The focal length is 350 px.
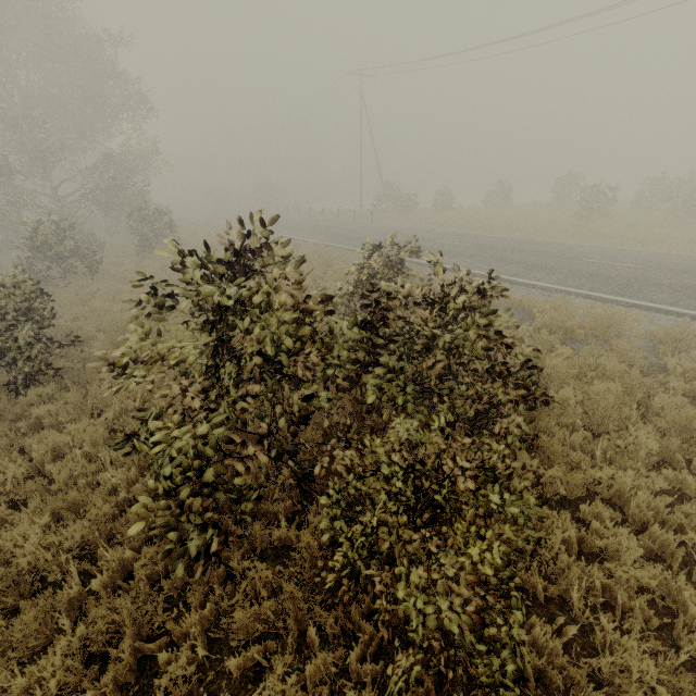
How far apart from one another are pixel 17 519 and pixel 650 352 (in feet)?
38.8

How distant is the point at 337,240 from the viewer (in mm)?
21828

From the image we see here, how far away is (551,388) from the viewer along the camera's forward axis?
6484 mm

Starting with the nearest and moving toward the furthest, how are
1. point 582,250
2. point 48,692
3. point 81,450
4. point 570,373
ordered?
point 48,692 → point 81,450 → point 570,373 → point 582,250

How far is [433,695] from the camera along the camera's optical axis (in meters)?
2.98

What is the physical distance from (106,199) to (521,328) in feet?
93.0

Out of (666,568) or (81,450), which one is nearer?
(666,568)

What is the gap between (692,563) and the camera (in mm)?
3959

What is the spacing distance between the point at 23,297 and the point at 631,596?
11400mm

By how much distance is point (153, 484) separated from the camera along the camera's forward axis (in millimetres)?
3445

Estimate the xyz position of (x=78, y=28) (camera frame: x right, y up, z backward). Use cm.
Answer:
(-1633, 1936, -2111)

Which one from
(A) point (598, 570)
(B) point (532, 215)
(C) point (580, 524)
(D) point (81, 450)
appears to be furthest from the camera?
(B) point (532, 215)

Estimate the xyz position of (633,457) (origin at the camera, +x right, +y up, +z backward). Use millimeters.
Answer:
(4249, -1627, -5180)

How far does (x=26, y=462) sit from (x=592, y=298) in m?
14.3

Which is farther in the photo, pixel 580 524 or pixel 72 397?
pixel 72 397

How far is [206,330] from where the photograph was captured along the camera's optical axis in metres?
4.63

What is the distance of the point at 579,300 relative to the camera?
10742 millimetres

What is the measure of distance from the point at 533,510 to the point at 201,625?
11.4 feet

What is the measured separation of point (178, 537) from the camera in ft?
11.0

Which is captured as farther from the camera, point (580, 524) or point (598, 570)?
point (580, 524)

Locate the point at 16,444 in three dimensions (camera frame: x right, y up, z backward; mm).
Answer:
(-6155, -1789, -6469)
